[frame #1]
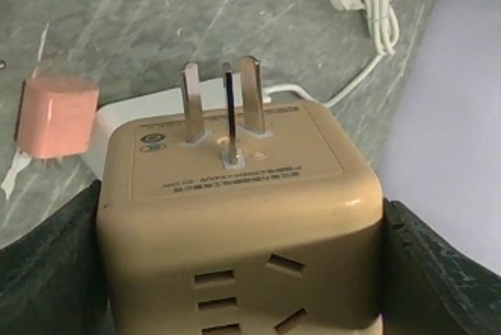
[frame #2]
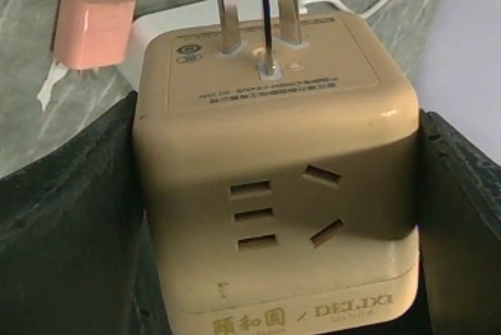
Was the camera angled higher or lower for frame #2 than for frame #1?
lower
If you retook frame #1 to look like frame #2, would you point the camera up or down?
down
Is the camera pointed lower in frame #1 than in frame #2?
no
